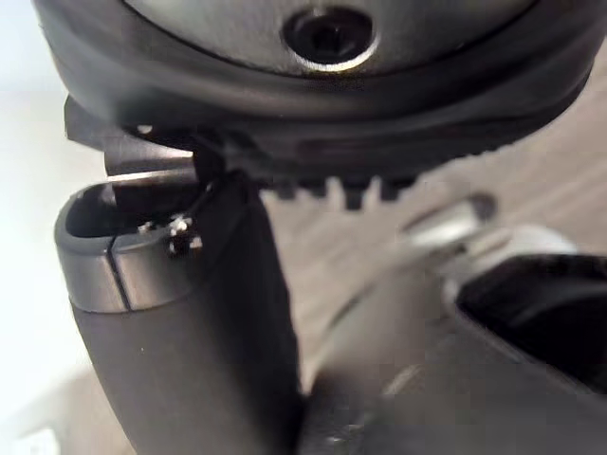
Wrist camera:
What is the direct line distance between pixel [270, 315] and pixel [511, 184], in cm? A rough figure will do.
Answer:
58cm
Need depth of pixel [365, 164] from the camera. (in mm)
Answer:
60mm
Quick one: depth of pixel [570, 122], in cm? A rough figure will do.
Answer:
45cm
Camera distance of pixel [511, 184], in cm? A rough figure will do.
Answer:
50cm
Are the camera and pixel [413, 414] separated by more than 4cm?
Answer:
yes
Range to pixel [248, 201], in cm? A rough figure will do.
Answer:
6cm
